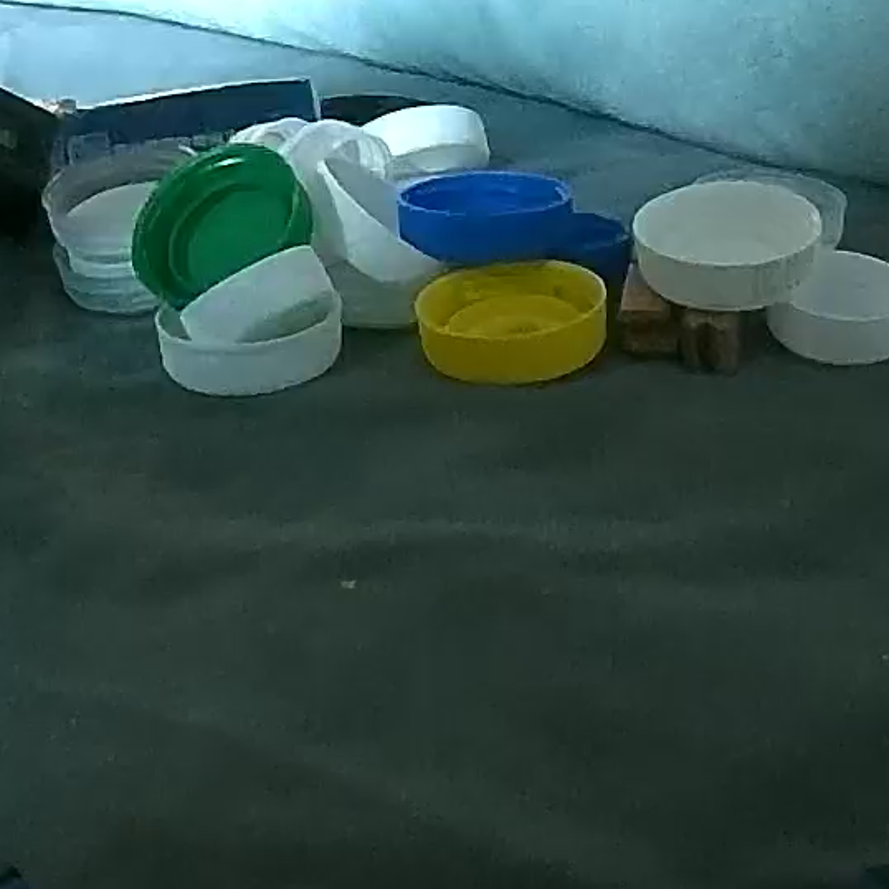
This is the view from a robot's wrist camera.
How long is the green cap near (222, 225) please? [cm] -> 3.6 cm.
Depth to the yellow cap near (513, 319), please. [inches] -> 8.5 in.
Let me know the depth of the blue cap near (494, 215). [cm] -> 22.0 cm.
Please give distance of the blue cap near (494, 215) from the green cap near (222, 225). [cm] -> 5.2 cm.
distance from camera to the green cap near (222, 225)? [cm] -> 22.6 cm.
